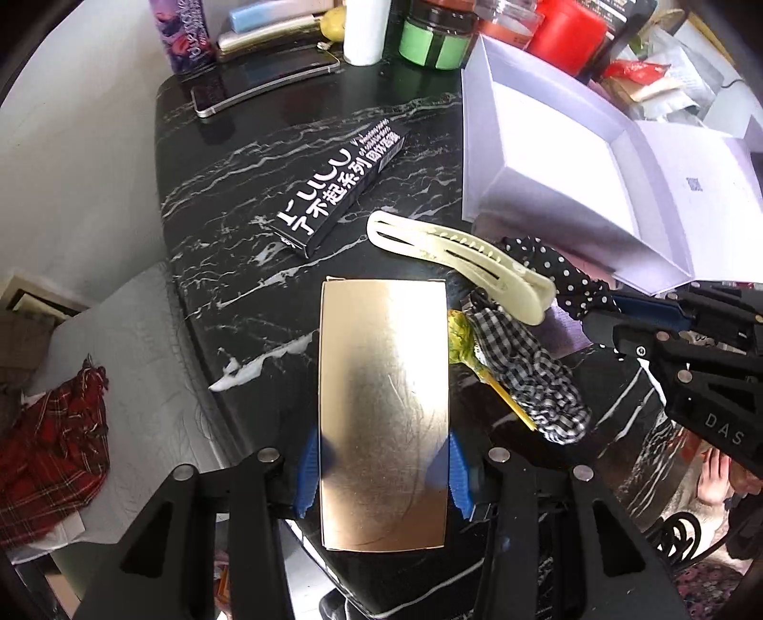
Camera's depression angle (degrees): 75 deg
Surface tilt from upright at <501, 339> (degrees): 65 deg
